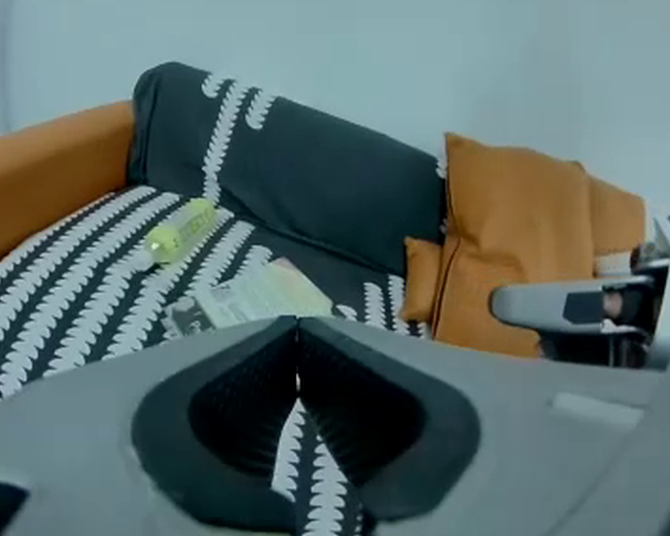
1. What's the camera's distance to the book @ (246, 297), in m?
roughly 0.445 m
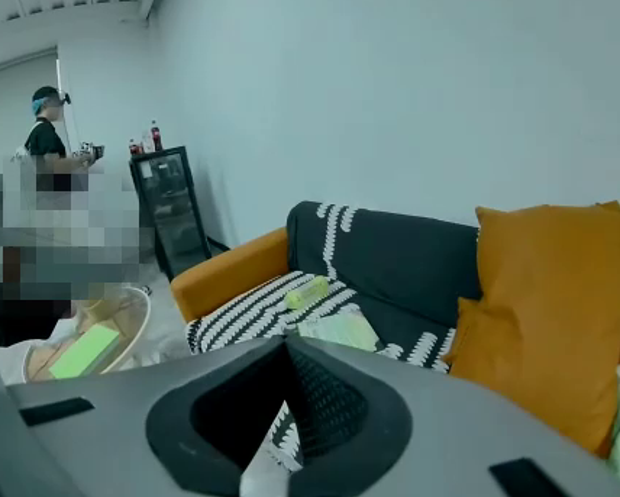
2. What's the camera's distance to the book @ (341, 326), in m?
roughly 0.624 m
